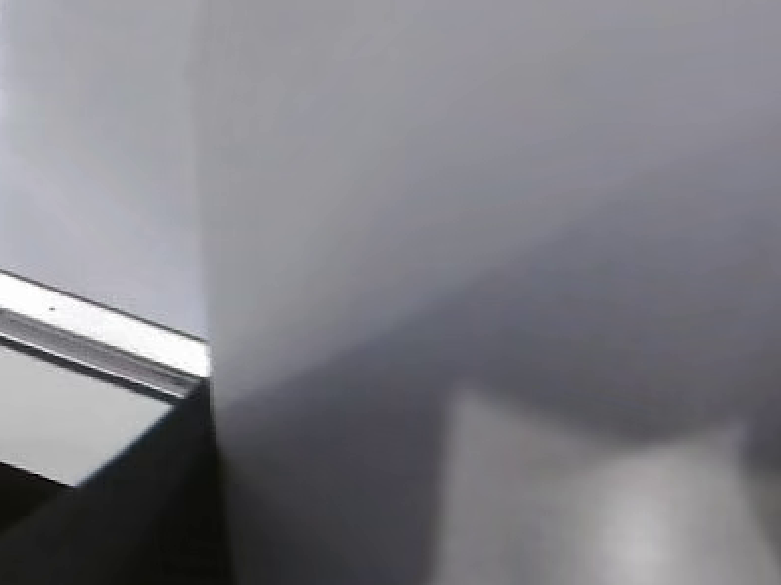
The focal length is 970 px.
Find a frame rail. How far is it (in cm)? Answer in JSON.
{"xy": [38, 311], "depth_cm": 24.1}
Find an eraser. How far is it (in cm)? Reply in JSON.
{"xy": [544, 251], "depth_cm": 8.9}
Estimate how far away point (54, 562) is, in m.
0.074
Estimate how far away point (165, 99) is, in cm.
21.9
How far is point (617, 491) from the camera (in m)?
0.096
